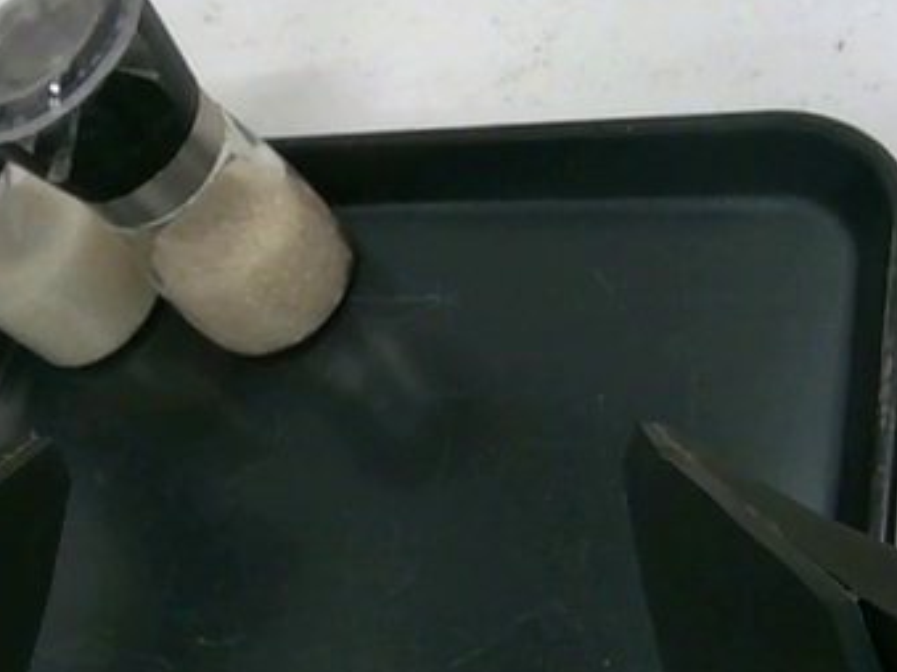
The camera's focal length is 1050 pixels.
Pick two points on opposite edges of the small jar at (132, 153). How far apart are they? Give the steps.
Real span ≈ 13.9 cm
Edge pixels: (8, 3), (291, 346)
Span in the image = √((291 - 8)² + (346 - 3)²) = 445 px
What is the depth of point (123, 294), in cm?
38.2
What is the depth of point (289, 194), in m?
0.334
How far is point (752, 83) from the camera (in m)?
0.333
